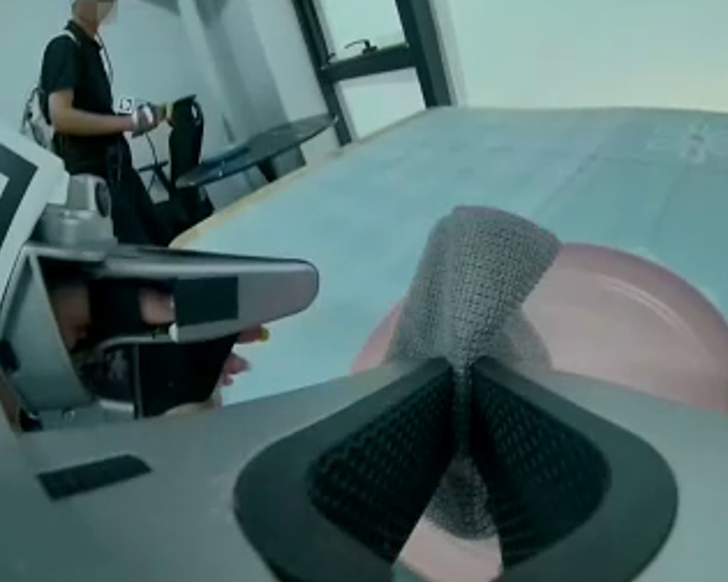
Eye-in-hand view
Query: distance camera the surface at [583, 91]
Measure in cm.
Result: 75.1 cm
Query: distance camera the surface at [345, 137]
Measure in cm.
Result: 199.0 cm
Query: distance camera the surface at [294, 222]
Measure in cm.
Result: 56.8 cm
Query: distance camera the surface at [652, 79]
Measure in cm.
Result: 56.6 cm
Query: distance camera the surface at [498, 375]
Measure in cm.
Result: 9.6 cm
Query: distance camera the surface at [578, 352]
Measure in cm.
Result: 22.2 cm
